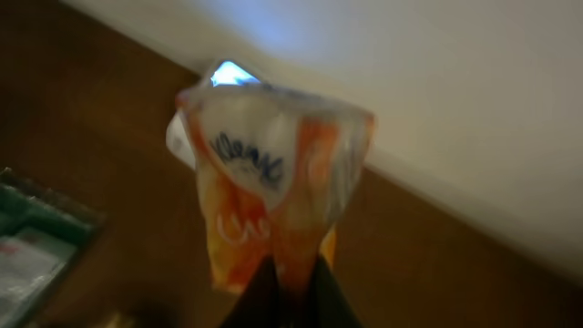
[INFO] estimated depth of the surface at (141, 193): 38.1 cm.
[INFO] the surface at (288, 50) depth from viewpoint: 38.3 cm.
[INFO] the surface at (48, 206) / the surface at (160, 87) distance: 20.9 cm.
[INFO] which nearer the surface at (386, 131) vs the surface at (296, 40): The surface at (296, 40).
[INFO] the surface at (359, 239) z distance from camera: 41.8 cm.
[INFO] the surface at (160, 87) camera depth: 43.4 cm.
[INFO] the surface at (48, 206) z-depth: 34.9 cm.
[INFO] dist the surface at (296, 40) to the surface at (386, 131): 19.8 cm.
